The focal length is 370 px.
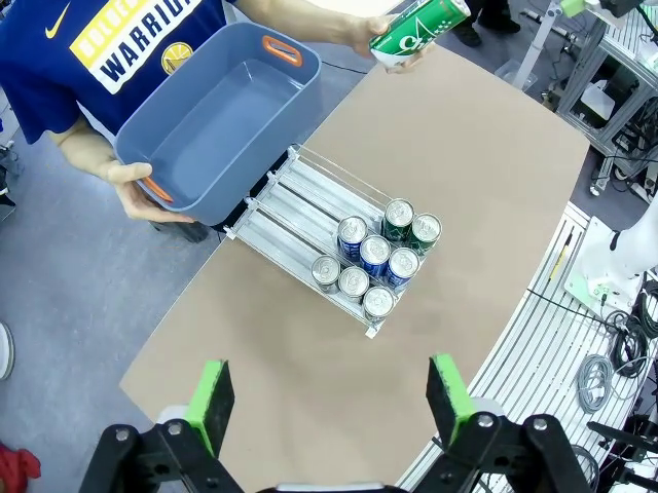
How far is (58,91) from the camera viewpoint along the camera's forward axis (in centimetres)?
47.2

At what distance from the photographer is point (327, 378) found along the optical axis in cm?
69.6

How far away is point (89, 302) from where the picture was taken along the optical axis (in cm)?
169.5

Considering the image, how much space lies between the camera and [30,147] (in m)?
2.06

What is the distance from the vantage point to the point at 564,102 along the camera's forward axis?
1.57 meters

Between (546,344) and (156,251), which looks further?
(156,251)

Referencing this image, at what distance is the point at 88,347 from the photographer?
5.320 feet

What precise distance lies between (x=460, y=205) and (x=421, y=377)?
0.37 metres

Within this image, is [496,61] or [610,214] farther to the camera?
[496,61]

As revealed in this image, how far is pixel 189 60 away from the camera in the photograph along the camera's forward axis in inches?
19.70

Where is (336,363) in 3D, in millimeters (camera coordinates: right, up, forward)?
(12, -222, 703)

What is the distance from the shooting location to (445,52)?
2.935ft

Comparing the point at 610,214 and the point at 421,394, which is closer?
the point at 421,394

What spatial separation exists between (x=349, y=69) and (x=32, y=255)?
228.7cm

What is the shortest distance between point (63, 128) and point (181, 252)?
125.8 cm

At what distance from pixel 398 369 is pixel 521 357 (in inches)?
13.86

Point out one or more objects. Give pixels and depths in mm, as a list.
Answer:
- empty dark blue tub (211, 114): 578 mm
- cans (375, 262): 603 mm

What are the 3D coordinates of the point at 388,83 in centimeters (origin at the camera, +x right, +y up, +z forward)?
(14.6, 42.2, 86.9)
